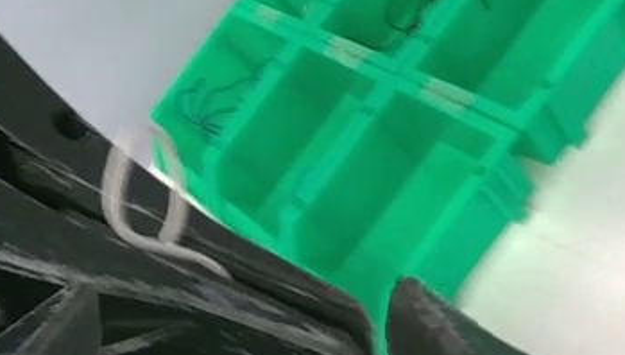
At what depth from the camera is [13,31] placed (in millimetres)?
808

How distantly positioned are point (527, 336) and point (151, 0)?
0.580 metres

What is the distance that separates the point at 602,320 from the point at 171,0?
0.610 meters

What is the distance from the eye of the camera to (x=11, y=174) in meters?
0.155

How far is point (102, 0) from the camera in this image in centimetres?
85.4

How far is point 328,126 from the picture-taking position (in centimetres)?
71.6

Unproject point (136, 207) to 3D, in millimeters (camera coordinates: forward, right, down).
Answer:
(158, -37, 6)

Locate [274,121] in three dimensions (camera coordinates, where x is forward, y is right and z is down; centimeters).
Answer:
(70.6, -3.8, -5.2)

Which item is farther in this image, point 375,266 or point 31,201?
point 375,266

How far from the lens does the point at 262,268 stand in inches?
6.24

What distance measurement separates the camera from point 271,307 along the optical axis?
6.04 inches

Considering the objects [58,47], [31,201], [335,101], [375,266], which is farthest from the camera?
[58,47]

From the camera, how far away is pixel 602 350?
50.4 centimetres

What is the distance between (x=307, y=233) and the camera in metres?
0.610

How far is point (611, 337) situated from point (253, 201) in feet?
1.100

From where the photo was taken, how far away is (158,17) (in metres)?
0.901

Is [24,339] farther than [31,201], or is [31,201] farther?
[31,201]

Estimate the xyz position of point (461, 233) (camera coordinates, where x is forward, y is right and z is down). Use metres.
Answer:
(0.546, 0.101, 0.039)

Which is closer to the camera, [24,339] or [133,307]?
[24,339]

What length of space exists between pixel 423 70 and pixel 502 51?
0.086 m

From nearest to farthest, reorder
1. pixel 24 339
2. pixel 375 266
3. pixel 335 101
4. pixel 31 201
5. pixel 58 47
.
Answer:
pixel 24 339
pixel 31 201
pixel 375 266
pixel 335 101
pixel 58 47

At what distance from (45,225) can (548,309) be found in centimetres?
45.1

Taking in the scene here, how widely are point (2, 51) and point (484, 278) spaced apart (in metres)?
0.464
